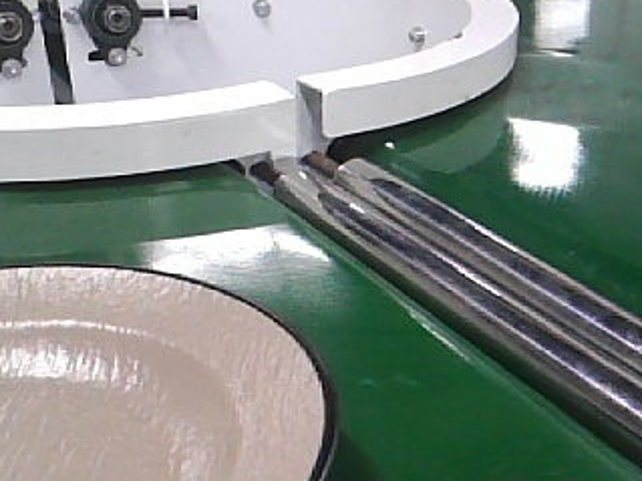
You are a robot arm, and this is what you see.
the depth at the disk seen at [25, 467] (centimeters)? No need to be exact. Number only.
34
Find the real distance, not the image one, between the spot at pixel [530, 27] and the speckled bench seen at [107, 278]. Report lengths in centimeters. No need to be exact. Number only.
Not in this picture.
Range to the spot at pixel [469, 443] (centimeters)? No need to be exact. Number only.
37
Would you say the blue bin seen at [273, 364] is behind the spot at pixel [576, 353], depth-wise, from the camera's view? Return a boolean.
Blue bin not visible.
